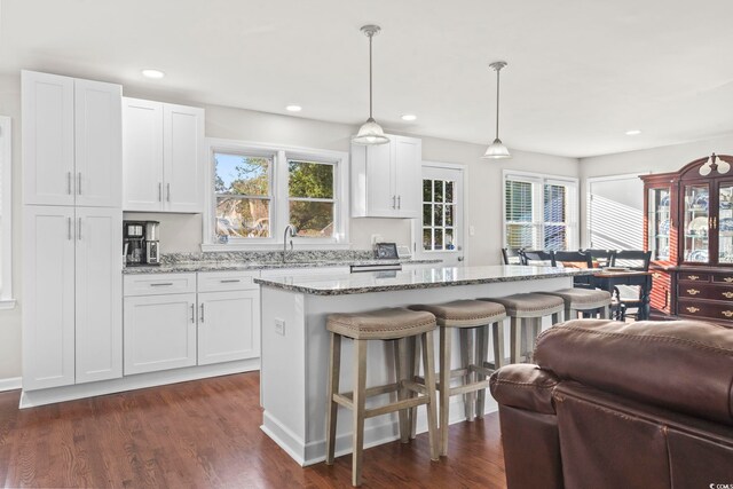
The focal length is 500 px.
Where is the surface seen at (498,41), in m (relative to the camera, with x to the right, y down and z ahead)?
(0.86, -1.33, 3.25)

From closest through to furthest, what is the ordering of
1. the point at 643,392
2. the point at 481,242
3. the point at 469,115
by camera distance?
1. the point at 643,392
2. the point at 469,115
3. the point at 481,242

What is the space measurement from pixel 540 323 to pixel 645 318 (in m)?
2.33

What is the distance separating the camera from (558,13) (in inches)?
111

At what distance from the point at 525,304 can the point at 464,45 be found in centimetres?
174

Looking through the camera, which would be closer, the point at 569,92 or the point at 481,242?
the point at 569,92

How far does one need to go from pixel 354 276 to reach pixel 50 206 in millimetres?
2215

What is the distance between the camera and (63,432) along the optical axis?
2932 millimetres

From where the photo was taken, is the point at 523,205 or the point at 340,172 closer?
the point at 340,172

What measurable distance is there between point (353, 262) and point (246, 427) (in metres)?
2.25

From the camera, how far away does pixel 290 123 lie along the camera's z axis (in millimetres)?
5125

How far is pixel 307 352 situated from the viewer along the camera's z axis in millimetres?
2514

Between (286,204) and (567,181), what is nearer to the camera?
(286,204)

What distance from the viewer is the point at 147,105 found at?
408 centimetres

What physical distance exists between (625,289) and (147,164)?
6.13 m

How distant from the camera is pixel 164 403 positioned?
3451mm

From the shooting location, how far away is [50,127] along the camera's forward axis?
11.5 ft

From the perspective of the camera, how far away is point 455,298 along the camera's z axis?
3064mm

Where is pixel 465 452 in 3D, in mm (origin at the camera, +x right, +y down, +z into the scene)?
(522, 1098, 2615)

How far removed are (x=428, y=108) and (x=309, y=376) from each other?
3.20m

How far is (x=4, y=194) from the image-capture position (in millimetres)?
3836

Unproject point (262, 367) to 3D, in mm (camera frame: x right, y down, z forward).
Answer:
(-623, 737, 2984)

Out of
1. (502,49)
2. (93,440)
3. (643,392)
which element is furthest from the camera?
(502,49)
